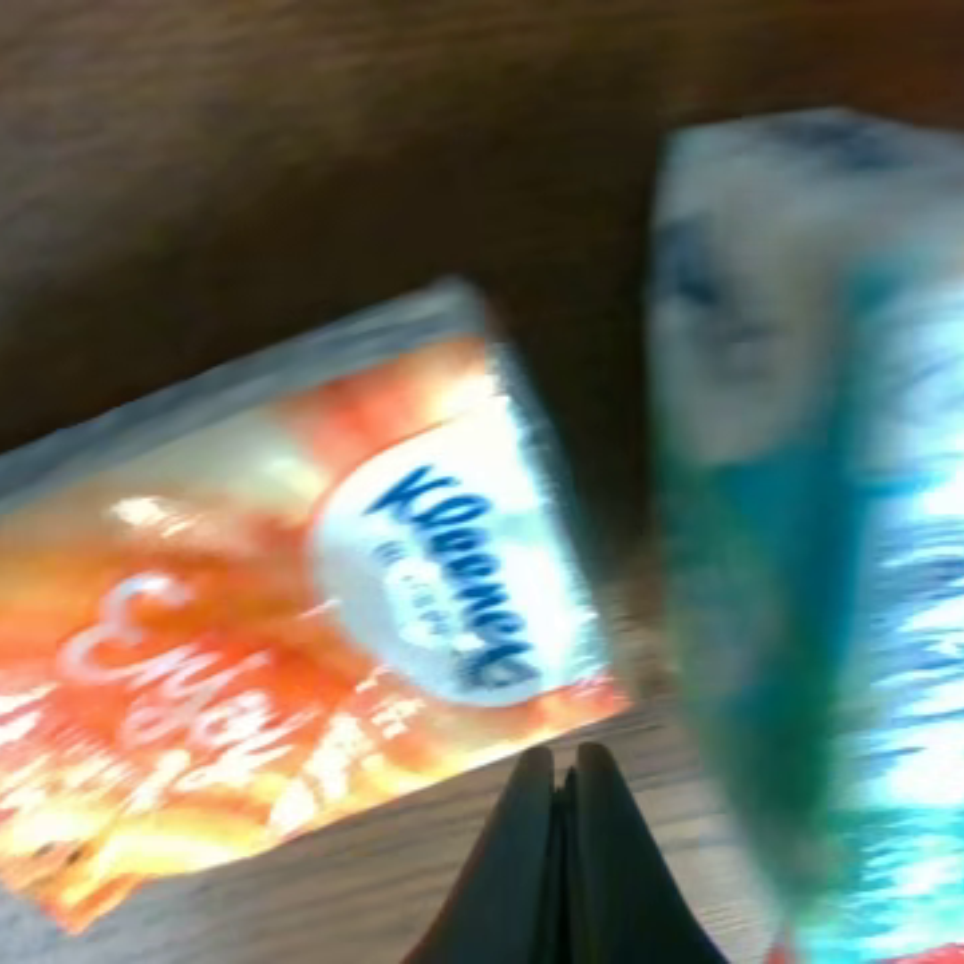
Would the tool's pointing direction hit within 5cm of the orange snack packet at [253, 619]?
yes
